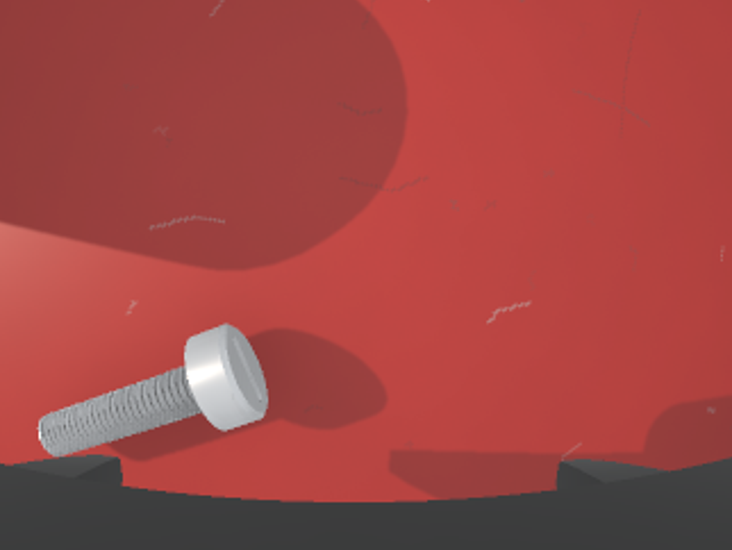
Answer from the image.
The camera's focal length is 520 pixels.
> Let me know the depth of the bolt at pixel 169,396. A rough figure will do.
11 centimetres
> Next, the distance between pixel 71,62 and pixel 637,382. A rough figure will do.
18 centimetres
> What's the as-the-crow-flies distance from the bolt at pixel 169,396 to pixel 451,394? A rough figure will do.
7 centimetres
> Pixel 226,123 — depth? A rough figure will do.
12 centimetres
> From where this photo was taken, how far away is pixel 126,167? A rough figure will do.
12 centimetres
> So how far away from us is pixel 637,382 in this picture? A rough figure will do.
12 centimetres
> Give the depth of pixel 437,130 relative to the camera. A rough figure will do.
12 centimetres
